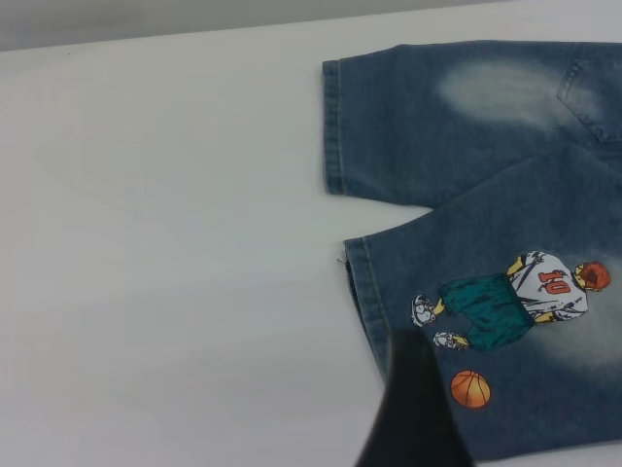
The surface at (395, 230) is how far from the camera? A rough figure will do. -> approx. 52 cm
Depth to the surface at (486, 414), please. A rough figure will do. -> approx. 43 cm
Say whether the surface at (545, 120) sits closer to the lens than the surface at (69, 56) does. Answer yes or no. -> yes
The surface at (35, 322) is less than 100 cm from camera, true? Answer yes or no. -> yes
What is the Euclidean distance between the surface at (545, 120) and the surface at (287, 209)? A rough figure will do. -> approx. 27 cm
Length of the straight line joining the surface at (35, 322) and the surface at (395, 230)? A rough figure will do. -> approx. 31 cm
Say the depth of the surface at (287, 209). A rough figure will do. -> approx. 55 cm
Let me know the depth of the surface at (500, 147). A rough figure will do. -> approx. 57 cm
